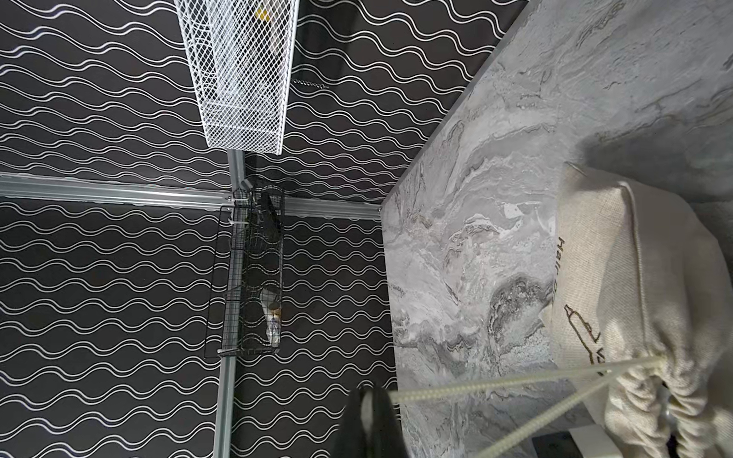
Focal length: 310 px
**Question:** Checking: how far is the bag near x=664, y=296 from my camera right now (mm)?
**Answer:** 200 mm from the camera.

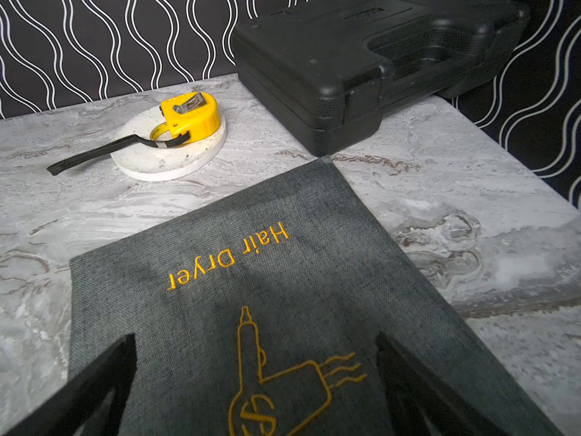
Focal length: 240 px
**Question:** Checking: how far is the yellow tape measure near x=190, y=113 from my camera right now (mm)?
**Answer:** 230 mm from the camera.

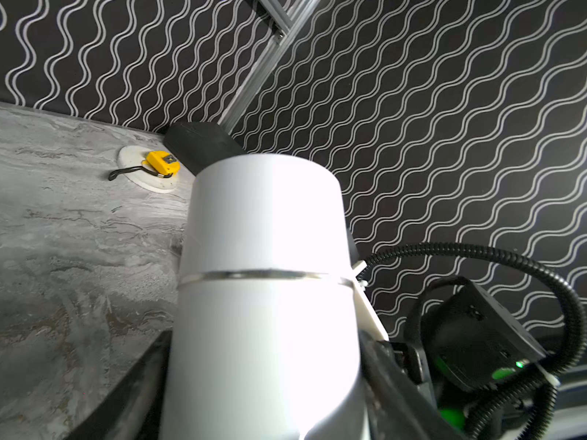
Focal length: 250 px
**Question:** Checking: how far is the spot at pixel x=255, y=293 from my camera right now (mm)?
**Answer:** 67 mm from the camera.

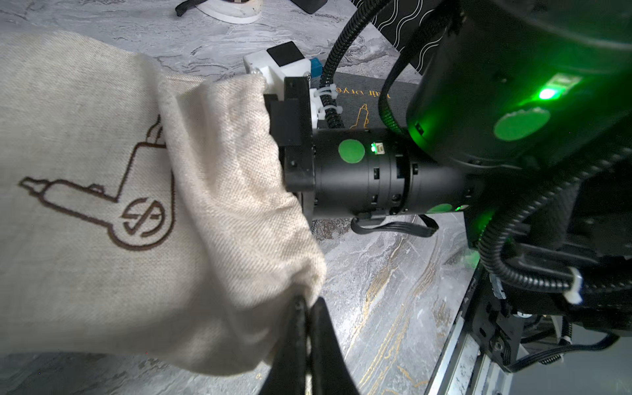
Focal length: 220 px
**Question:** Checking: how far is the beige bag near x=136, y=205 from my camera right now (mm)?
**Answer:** 108 mm from the camera.

